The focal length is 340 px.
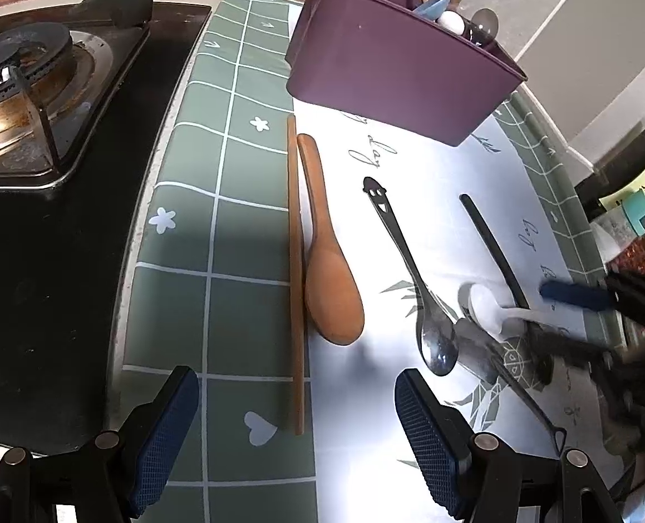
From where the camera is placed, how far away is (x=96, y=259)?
0.439ft

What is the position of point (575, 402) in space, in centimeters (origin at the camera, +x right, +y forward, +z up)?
(22.3, 21.9, -11.6)

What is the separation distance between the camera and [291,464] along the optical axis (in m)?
0.129

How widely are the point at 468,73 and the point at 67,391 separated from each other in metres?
0.323

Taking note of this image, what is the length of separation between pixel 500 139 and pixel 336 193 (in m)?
0.296

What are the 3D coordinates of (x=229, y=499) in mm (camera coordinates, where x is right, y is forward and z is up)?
(-36, 111, -97)

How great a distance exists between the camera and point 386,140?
266 mm

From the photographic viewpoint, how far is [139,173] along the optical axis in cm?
16.3

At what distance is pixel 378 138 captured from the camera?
26.3cm

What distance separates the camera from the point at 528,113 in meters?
0.404

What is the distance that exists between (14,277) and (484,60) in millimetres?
332

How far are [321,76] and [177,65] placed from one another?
11.2cm

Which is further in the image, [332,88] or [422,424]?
[332,88]

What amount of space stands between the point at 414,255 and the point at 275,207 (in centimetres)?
9.2

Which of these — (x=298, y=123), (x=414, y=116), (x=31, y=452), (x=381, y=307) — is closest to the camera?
(x=31, y=452)

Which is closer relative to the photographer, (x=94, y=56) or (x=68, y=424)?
(x=68, y=424)

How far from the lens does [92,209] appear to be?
5.63 inches

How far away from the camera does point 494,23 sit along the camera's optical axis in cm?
24.7

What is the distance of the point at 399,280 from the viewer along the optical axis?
0.198 metres

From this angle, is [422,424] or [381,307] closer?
[422,424]

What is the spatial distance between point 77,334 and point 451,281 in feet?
0.706

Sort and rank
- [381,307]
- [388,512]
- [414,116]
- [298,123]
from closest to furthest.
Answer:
[388,512] < [381,307] < [298,123] < [414,116]

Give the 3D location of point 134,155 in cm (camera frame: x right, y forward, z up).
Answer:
(-10.5, 16.7, 6.2)
